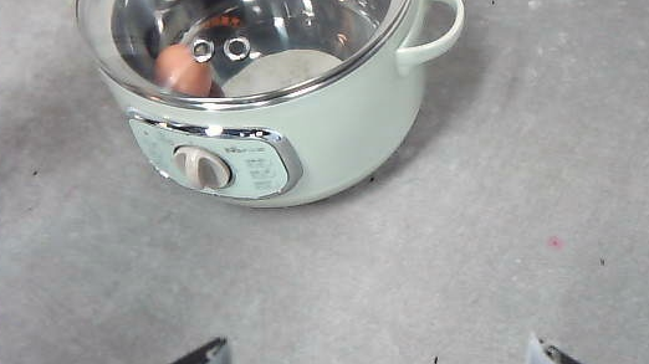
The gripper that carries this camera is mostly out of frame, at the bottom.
**Question:** what's the in-plane offset to the egg near (182, 68) from the tool tip's line
Use meters.
**Answer:** 0.156 metres to the left and 0.042 metres up

**Question:** How far does the TCP still need to travel forward to reach the level of the egg near (182, 68) in meters?
**Answer:** about 0.331 metres

